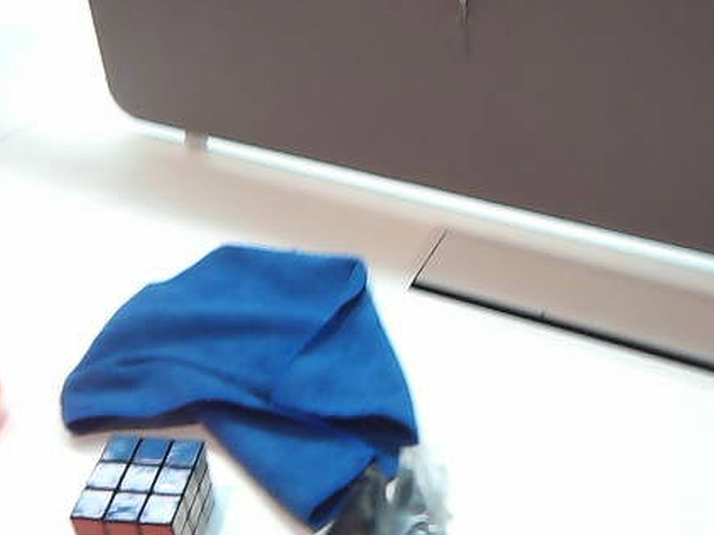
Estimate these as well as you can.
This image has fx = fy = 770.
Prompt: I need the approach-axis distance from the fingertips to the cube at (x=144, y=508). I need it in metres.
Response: 0.206 metres.

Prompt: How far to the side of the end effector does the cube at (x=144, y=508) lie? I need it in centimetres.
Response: Left 17.4 centimetres.

